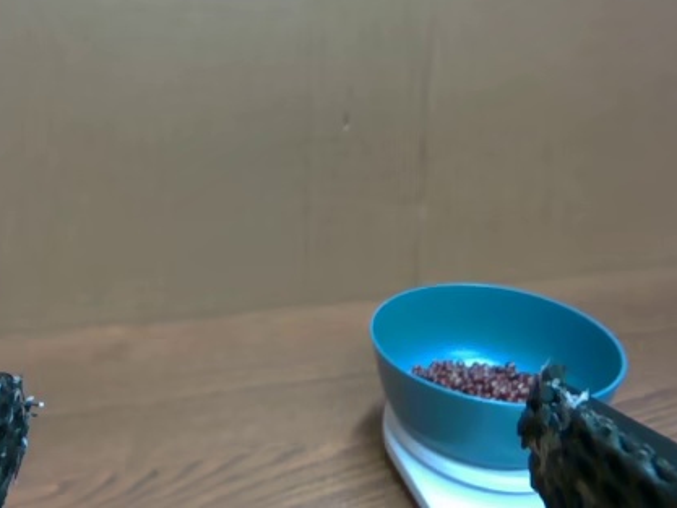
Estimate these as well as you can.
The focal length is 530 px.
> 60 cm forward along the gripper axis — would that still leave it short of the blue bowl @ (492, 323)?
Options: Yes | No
No
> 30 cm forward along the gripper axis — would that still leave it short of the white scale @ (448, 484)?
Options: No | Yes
No
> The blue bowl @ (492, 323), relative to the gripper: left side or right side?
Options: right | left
right
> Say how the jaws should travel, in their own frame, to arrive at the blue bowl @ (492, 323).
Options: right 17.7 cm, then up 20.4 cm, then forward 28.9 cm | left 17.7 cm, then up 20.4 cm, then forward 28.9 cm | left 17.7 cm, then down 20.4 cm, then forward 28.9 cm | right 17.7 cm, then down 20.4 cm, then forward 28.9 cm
right 17.7 cm, then down 20.4 cm, then forward 28.9 cm
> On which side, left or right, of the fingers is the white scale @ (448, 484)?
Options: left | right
right
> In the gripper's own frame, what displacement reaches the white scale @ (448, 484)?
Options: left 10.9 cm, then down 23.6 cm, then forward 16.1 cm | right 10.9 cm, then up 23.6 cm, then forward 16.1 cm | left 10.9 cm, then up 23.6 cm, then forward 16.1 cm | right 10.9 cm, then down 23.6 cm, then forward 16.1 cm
right 10.9 cm, then down 23.6 cm, then forward 16.1 cm
